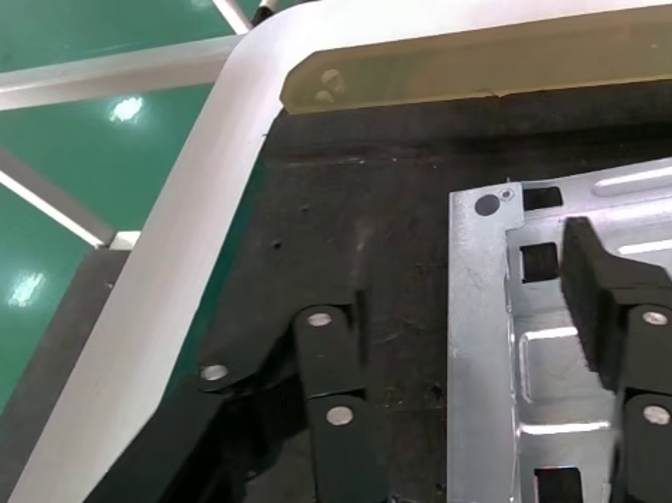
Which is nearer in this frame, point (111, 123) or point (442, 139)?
point (442, 139)

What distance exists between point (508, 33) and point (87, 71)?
1.710ft

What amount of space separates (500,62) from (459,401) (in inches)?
5.87

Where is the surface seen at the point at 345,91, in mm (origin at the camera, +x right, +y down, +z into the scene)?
(5, -75, 287)

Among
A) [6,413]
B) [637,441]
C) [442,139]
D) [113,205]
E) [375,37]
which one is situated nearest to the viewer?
[637,441]

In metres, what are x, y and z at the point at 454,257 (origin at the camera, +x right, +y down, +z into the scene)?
(0.042, 0.002, 0.211)

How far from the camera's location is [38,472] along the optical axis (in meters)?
0.307

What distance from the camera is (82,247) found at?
1065 mm

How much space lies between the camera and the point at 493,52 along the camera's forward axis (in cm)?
26.0

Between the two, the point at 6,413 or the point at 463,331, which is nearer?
the point at 463,331

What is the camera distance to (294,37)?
409 millimetres

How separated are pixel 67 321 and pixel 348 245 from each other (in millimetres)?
847

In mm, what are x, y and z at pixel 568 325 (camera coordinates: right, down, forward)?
(73, 24, 187)

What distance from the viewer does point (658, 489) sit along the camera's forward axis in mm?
77

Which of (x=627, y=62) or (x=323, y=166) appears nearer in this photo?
(x=627, y=62)

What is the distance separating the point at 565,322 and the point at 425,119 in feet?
0.365

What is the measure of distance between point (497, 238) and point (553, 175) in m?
0.035

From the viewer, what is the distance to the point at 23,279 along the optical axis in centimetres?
100.4

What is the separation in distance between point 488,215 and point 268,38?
266 millimetres

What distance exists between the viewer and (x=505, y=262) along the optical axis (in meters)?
0.203

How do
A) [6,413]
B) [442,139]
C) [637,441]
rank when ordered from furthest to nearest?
[6,413] → [442,139] → [637,441]

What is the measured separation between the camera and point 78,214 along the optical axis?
1017 mm

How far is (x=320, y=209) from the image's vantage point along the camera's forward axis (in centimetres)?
26.1
